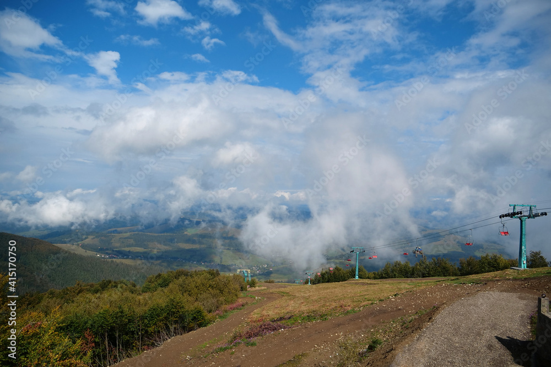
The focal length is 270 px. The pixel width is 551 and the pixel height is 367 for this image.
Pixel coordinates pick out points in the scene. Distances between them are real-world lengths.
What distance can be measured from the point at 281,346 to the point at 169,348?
17.6 metres

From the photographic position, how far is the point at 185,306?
4475 centimetres

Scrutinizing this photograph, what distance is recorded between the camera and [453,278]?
135 ft

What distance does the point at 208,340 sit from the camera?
3444 cm

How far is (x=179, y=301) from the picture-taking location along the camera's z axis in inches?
1729

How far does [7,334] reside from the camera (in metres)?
18.7

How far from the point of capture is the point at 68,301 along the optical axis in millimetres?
62688

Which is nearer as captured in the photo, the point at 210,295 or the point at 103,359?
the point at 103,359

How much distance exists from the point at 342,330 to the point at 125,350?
35925 millimetres

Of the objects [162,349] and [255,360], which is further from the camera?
[162,349]

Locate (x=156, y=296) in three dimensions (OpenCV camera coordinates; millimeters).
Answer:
(-21979, 20913, 50594)

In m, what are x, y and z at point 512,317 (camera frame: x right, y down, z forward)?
(16.21, 9.21, 18.81)

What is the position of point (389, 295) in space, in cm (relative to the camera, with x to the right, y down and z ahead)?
(1387, 1357, 3331)

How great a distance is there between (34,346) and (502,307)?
34941 millimetres

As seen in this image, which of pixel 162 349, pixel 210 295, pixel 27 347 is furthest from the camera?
pixel 210 295

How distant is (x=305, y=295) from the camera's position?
52.6 meters

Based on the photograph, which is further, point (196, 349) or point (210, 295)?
point (210, 295)

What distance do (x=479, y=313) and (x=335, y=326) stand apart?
11430mm

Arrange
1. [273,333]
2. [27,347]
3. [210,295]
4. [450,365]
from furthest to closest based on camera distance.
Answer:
[210,295] > [273,333] > [27,347] > [450,365]

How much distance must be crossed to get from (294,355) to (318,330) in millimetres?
5008

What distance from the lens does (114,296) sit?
49281mm

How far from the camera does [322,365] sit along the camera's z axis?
18.2 metres

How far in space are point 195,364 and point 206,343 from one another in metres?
7.85
